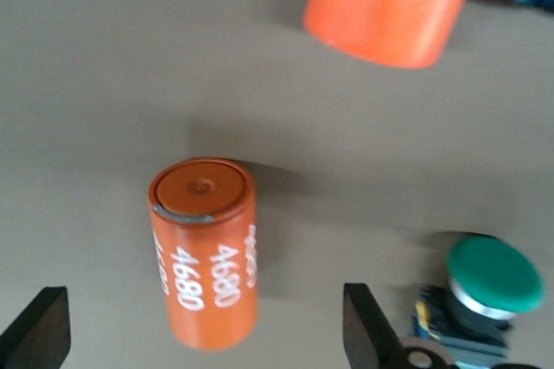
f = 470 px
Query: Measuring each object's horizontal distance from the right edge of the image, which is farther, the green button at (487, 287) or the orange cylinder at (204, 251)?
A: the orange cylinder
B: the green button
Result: A
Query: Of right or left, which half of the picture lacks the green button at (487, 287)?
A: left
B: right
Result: A
